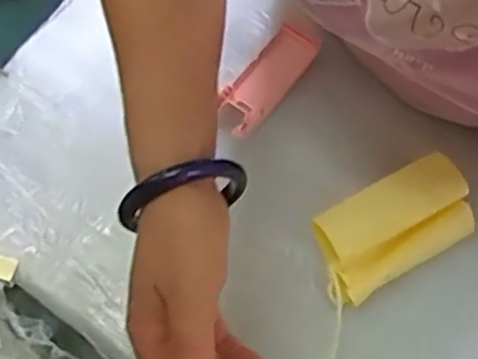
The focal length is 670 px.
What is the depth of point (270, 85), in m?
0.528
